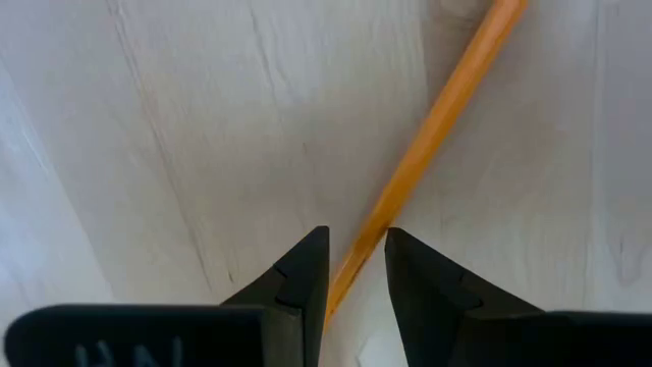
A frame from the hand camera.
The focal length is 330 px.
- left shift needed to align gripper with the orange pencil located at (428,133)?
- nope
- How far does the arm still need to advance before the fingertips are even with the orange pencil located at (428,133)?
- 0.005 m
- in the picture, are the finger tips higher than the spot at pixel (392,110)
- nope
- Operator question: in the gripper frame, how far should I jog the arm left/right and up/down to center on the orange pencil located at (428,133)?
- right by 0.021 m and up by 0.036 m
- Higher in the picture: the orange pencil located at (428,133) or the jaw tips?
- the orange pencil located at (428,133)
